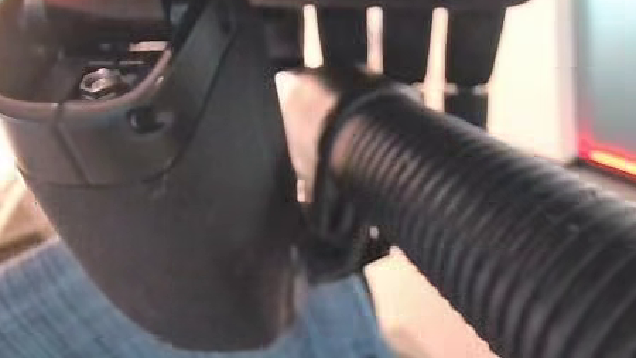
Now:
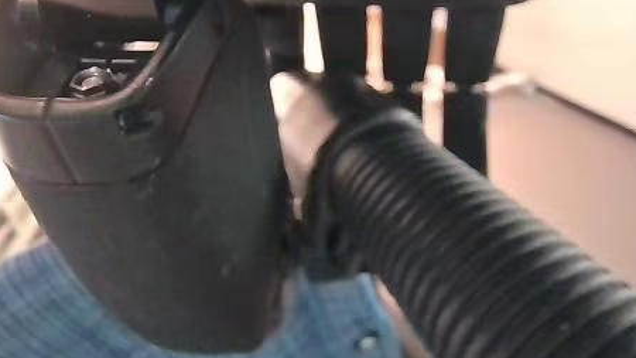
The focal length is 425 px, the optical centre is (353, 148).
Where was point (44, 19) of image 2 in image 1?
on the gripper
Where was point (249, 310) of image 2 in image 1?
on the gripper
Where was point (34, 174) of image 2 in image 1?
on the gripper
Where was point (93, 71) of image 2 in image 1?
moved
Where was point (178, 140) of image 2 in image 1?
on the gripper
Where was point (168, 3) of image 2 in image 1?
on the gripper
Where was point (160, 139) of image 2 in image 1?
on the gripper
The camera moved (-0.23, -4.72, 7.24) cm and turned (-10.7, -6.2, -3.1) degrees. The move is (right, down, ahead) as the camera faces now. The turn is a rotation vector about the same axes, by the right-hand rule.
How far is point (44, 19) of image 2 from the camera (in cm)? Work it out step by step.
In image 1: it moves with the camera, so can't triangulate
Estimated depth ≈ 6.2 cm
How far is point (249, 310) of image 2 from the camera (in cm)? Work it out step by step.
In image 1: it moves with the camera, so can't triangulate
Estimated depth ≈ 8.9 cm
